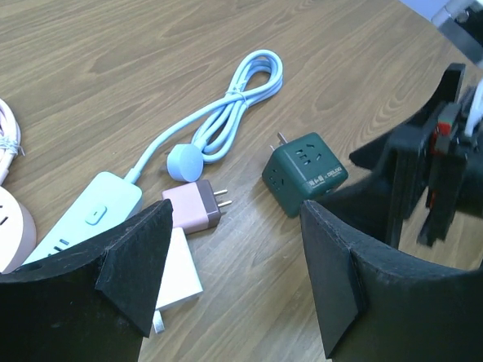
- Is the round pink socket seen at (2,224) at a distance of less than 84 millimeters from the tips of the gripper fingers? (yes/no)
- No
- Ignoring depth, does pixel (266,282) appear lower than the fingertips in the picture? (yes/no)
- Yes
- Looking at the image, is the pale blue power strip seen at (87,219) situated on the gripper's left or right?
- Left
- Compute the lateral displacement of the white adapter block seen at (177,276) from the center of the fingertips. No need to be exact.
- Left 5 centimeters
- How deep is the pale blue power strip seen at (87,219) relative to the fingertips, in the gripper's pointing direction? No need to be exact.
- ~5 centimeters
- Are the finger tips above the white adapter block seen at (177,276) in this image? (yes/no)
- Yes
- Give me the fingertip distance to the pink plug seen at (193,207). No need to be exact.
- ~14 centimeters
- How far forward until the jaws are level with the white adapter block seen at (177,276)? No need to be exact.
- ~1 centimeter
